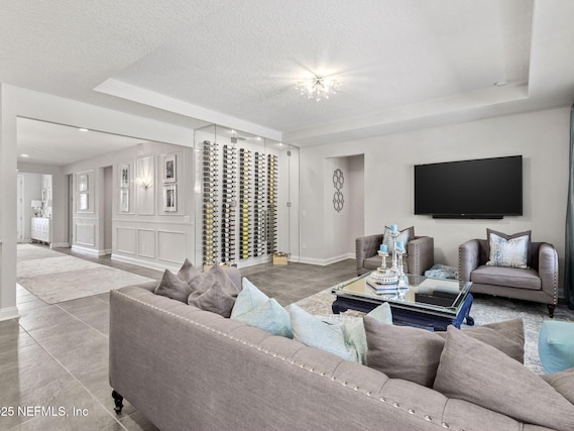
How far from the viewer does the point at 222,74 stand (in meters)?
3.68

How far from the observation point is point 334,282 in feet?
16.4

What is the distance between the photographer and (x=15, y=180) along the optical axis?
11.8 feet

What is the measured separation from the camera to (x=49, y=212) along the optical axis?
10.3m

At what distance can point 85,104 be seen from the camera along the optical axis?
4109 mm

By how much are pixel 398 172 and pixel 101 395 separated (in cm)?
510

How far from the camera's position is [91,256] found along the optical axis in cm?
802

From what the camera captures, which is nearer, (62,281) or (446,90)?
(446,90)

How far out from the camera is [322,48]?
307cm

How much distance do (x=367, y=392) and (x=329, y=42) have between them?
303cm

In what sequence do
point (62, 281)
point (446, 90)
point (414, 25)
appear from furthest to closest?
point (62, 281), point (446, 90), point (414, 25)

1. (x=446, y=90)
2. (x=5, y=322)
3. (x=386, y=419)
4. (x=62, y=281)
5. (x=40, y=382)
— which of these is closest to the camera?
(x=386, y=419)

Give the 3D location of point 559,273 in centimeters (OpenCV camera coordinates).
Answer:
(372, 78, 405)

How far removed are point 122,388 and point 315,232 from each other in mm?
5208

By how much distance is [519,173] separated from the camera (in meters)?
4.26

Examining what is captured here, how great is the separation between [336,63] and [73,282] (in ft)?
17.1

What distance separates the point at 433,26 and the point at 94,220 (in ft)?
29.2

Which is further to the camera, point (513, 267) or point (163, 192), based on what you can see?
point (163, 192)

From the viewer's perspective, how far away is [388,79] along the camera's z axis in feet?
12.3

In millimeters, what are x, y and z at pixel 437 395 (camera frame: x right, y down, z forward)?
(391, 466, 783)

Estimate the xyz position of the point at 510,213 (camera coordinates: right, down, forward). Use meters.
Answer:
(3.24, -0.03, 4.32)

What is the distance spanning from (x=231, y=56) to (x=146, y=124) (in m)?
2.22
